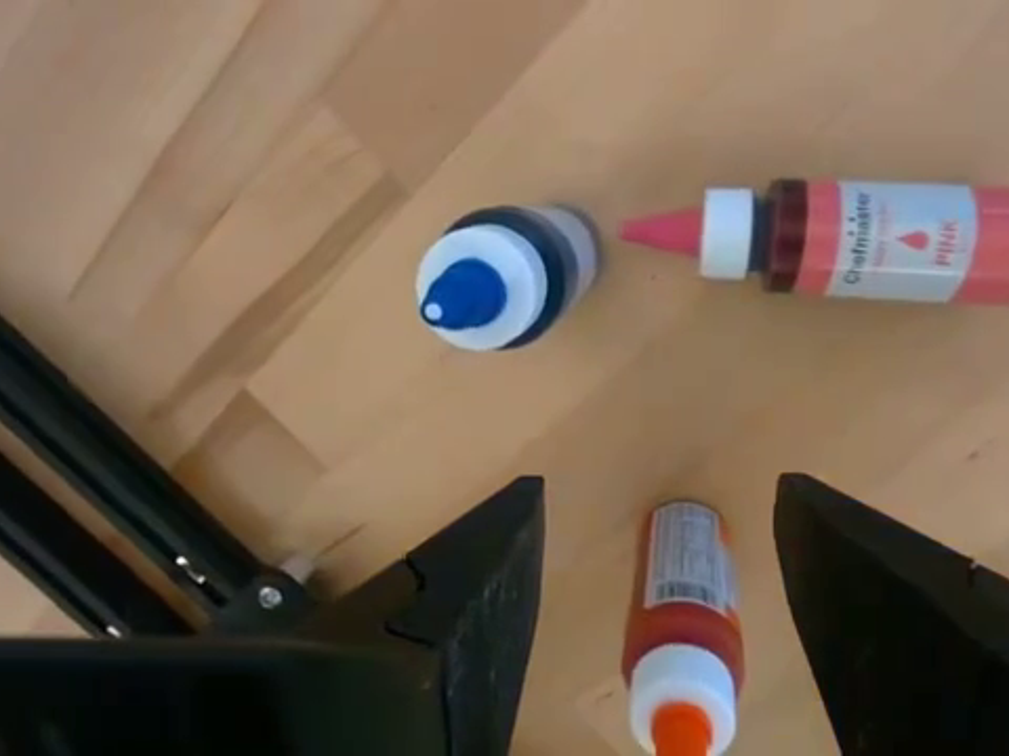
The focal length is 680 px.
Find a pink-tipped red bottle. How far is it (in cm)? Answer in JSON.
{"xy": [911, 242], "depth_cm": 18.9}
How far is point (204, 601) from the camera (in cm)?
27.2
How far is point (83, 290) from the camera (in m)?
0.26
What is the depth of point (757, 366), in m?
0.24
